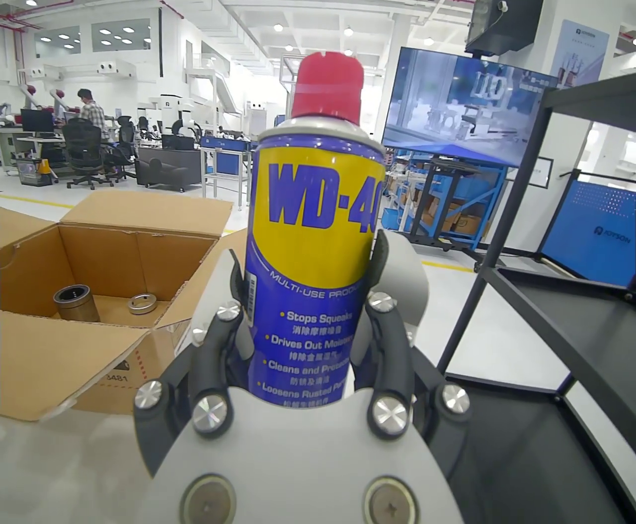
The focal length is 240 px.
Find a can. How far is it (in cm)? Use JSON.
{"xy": [313, 238], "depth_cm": 8.6}
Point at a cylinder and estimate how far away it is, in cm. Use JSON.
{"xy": [76, 301], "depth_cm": 35.1}
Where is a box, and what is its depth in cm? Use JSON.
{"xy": [59, 357], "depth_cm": 17.6}
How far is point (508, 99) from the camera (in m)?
2.287
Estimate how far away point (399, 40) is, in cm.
390.5
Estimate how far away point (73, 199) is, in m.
2.705
